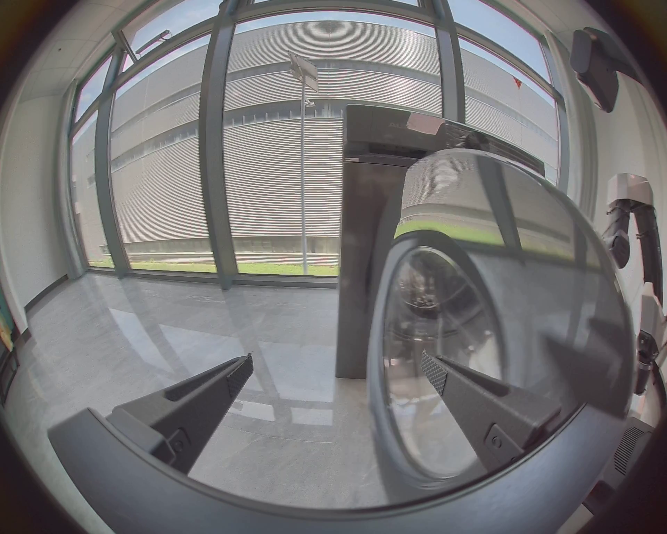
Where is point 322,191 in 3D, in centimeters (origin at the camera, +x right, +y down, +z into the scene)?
(-6.4, -46.4, 106.1)

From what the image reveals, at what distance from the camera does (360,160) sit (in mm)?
326

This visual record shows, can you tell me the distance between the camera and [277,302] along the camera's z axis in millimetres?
1089

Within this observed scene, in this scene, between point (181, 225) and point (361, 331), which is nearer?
point (361, 331)

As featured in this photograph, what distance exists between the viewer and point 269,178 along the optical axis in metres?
1.03

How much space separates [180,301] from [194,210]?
660 mm

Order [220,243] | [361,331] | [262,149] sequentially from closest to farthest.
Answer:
[361,331], [262,149], [220,243]

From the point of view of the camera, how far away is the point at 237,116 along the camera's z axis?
2.780ft

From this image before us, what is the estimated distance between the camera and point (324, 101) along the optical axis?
0.82 meters

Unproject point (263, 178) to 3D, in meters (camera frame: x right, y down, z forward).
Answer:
(-0.434, -0.556, 1.026)

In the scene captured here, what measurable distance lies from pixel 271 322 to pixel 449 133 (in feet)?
3.42

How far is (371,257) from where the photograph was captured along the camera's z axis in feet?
1.35

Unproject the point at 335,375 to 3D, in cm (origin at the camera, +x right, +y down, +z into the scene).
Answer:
(1.0, 40.8, 61.9)

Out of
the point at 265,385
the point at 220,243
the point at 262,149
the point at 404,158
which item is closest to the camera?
the point at 404,158

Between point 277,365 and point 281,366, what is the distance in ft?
0.07

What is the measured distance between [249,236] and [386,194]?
1098 millimetres

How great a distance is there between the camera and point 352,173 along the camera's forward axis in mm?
338

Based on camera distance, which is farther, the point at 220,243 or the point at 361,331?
the point at 220,243

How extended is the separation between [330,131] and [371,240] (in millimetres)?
893

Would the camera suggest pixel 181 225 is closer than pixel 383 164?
No

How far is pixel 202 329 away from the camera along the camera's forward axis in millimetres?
821

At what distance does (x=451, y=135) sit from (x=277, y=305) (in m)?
1.10

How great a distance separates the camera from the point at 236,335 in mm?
813
